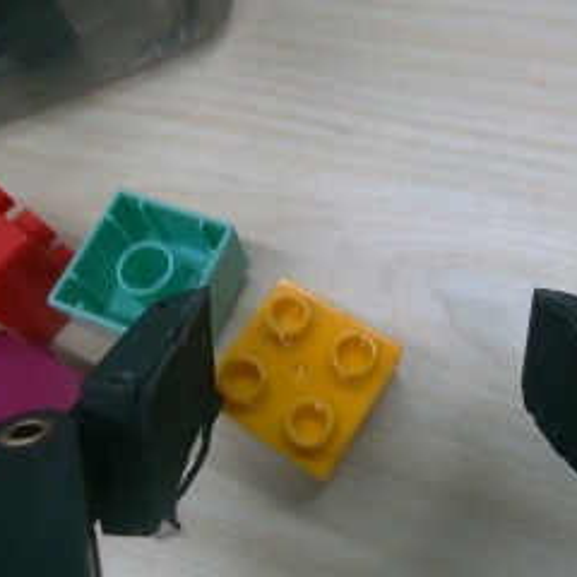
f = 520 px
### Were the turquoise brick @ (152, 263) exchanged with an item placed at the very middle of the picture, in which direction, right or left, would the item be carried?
Left.

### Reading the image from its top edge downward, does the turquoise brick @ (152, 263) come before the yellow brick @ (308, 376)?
Yes.

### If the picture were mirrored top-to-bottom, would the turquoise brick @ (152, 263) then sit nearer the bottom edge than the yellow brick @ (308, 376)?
Yes.

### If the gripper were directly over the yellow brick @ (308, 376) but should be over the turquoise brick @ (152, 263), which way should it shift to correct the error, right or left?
Left.

